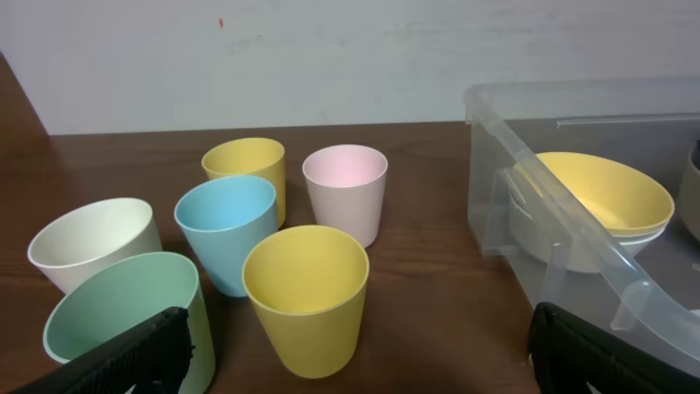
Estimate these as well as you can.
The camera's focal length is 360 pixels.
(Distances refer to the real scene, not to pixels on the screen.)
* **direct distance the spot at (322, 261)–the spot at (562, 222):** 150 mm
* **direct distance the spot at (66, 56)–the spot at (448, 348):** 701 mm
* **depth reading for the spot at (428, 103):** 589 mm
